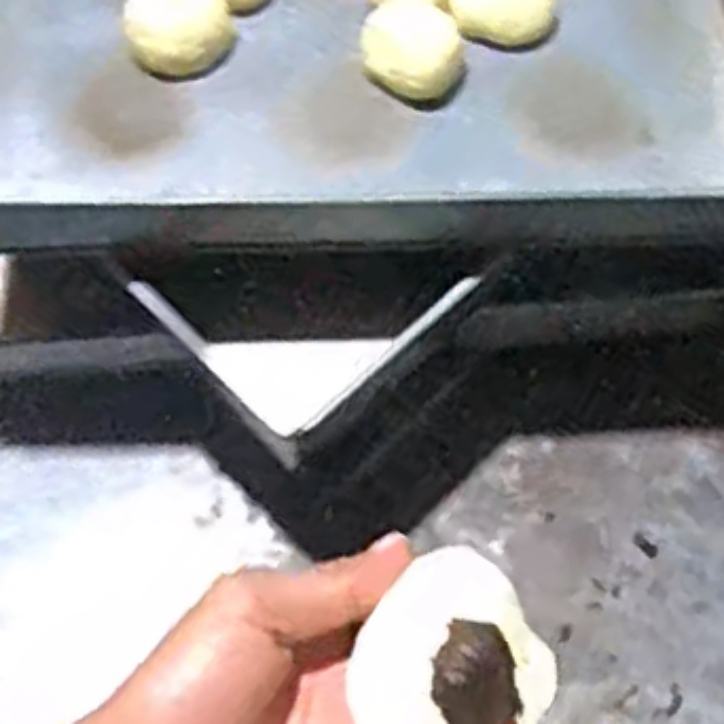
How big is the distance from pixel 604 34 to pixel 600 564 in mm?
317

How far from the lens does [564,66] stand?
676 millimetres

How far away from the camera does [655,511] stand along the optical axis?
0.750 metres

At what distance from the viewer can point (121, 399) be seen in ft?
2.447

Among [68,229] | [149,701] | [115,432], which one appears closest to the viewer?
[149,701]

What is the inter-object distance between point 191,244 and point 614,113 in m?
0.252

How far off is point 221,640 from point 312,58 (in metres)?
0.405

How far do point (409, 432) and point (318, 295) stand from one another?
4.43 inches

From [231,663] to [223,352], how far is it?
28.1cm

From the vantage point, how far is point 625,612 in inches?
28.57

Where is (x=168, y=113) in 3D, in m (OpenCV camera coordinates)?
(-0.109, -0.140, 0.668)

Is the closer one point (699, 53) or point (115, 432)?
point (699, 53)

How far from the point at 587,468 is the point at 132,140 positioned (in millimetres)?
344

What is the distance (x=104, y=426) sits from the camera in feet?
2.476

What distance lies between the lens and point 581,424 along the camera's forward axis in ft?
2.520

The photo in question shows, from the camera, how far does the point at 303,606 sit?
40.0cm

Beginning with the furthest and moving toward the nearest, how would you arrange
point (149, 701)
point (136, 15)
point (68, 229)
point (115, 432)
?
point (115, 432), point (136, 15), point (68, 229), point (149, 701)

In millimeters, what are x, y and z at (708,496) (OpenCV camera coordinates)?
(218, 84, 758)

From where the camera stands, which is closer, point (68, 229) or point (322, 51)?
point (68, 229)

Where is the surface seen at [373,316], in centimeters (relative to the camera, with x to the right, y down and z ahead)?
(0.6, -2.5, 65.1)

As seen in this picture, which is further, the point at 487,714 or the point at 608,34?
the point at 608,34

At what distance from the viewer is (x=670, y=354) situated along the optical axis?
74.6 centimetres

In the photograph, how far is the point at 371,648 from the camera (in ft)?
1.314
